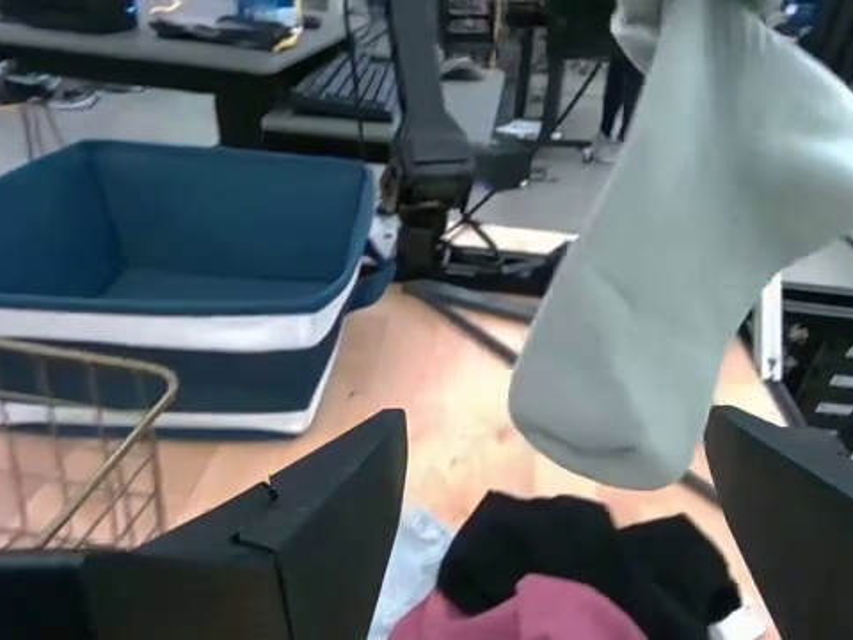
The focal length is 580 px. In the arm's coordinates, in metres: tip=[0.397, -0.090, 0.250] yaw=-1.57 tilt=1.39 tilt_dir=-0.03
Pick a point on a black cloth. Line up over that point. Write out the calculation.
Black cloth: pixel (651, 562)
Where the gripper would land: below the picture
Error right in the picture ~ 0.099 m
Error up in the picture ~ 0.125 m
Picture right, in the arm's axes = (cos(yaw), sin(yaw)) = (cos(-1.57), sin(-1.57)) = (0.001, -1.000)
Picture up, in the arm's axes = (-sin(yaw), cos(yaw)) = (1.000, 0.001)
Move = error right * picture right + error up * picture up = 0.099 * (0.001, -1.000) + 0.125 * (1.000, 0.001) = (0.125, -0.099) m
Target = tip + move = (0.397, -0.090) + (0.125, -0.099) = (0.522, -0.189) m
Distance to move = sqrt(0.125**2 + (-0.099)**2) = 0.159 m
Lined up to begin with (within 0.02 m)? 0.159 >= 0.02, so no
